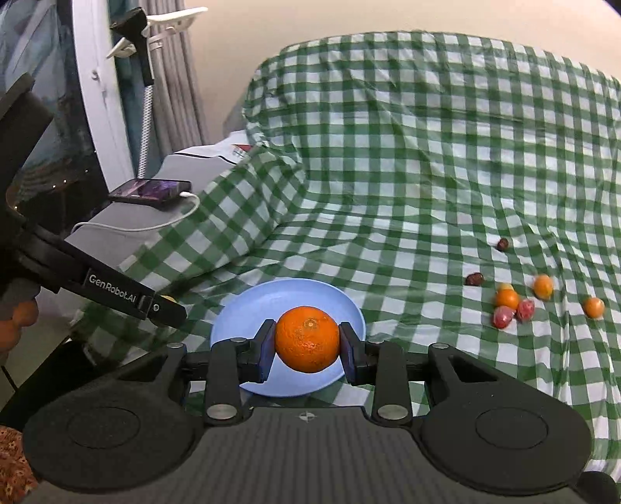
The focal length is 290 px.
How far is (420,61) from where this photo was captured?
1.716ft

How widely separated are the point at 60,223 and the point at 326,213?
138.6cm

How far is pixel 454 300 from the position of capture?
0.397 m

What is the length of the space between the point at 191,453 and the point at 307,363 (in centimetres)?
8.3

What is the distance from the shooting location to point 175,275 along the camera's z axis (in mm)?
374

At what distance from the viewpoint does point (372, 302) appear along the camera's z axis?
420 millimetres

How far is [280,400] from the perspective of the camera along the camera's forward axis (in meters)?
0.302

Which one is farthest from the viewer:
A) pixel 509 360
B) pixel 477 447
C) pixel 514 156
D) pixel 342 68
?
pixel 342 68

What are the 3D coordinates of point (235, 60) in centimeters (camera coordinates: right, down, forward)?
(-26.4, -72.0, 84.8)

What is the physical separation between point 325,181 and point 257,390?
527 millimetres

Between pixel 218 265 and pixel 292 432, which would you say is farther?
pixel 218 265

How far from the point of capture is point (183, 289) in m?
0.419

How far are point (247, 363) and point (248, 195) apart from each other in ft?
1.634

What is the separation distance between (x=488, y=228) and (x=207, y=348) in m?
0.575

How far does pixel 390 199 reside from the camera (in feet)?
2.095

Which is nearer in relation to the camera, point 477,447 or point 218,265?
point 477,447

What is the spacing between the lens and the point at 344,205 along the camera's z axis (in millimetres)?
674

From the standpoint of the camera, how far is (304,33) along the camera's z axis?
0.711 metres

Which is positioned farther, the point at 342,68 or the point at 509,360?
the point at 342,68

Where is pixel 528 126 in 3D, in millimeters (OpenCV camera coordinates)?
(510, -306, 476)

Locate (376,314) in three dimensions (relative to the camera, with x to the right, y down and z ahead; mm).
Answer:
(96, 79, 400)

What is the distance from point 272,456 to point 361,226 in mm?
569

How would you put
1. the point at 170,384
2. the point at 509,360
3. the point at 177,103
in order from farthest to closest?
the point at 177,103, the point at 509,360, the point at 170,384
